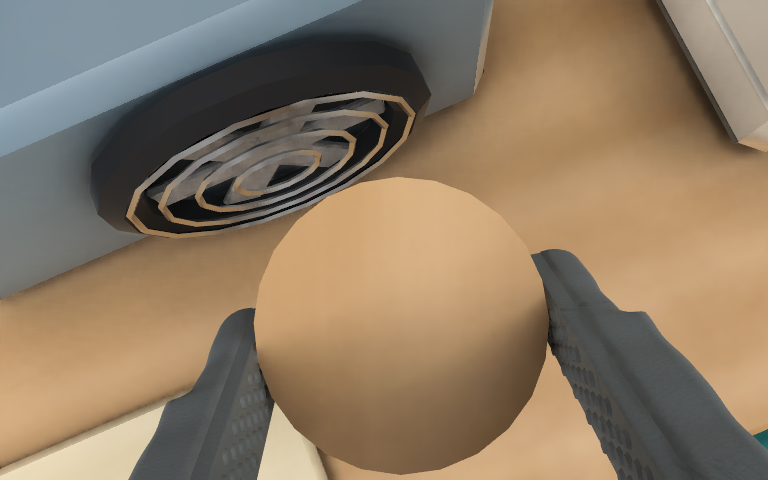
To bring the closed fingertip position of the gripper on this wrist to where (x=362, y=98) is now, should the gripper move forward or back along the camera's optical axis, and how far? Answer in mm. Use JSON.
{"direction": "forward", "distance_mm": 61}

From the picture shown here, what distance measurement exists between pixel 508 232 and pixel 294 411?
0.058 metres

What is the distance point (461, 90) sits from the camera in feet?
0.908

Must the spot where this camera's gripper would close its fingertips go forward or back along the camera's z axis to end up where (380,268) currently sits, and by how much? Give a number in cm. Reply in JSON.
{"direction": "back", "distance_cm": 2.1}

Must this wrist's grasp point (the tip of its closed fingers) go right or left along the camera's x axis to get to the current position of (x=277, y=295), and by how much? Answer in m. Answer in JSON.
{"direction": "left", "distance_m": 0.027}

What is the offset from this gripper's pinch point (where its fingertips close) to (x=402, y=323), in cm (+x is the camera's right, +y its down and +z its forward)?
(0.0, 0.0, -2.3)

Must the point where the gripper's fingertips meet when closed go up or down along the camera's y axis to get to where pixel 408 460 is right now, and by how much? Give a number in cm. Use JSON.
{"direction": "down", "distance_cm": 2.8}

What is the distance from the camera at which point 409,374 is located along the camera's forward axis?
142 millimetres

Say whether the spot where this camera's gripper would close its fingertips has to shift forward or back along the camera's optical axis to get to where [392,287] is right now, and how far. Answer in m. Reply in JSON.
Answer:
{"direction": "back", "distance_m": 0.022}

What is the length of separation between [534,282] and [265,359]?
0.059m

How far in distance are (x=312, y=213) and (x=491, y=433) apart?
0.194ft

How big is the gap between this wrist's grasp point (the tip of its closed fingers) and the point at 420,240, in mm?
27

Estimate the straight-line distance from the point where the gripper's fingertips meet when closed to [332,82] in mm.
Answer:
67

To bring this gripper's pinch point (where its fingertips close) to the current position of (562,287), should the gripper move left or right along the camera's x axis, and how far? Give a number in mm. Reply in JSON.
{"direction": "right", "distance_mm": 33}

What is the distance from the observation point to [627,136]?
29.3 centimetres

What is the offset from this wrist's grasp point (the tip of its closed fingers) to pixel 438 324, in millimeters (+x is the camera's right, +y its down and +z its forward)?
(7, 0, -24)

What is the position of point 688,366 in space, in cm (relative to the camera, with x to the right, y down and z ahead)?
(4.8, 2.0, 10.7)

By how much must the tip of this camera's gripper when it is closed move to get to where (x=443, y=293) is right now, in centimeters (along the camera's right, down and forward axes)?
(0.8, -0.6, -2.3)

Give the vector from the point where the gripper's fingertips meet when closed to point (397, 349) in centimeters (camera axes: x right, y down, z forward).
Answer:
(-0.1, 0.6, -2.4)

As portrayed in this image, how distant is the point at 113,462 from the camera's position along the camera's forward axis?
0.281 m
